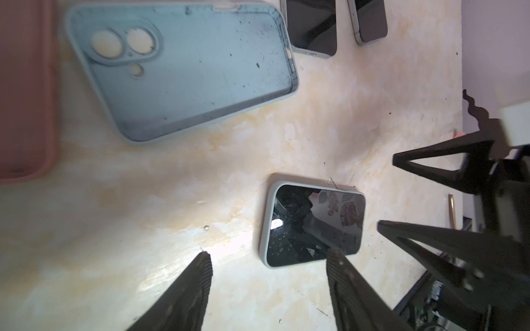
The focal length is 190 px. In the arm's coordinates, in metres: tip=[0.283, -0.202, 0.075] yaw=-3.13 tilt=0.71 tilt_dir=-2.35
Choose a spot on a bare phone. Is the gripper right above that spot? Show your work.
Bare phone: pixel (310, 16)
Spot straight below the gripper: (223, 225)
Offset right in the picture ≈ 0.084 m
Offset up in the picture ≈ 0.183 m
Picture right, in the arm's axes = (cos(yaw), sin(yaw)) = (cos(-3.13), sin(-3.13)) = (-1.000, -0.012)
Picture up, in the arm's axes = (-sin(yaw), cos(yaw)) = (0.012, -1.000)
Move = offset right × picture right + offset up × picture up = 0.084 × (-1.000, -0.012) + 0.183 × (0.012, -1.000) = (-0.082, -0.184) m
Goal = tip + move = (0.283, -0.202) + (-0.082, -0.184) = (0.201, -0.386) m
Length of the move = √((-0.082)² + (-0.184)²) = 0.201 m
Lined up (within 0.02 m)? 0.201 ≥ 0.02, so no
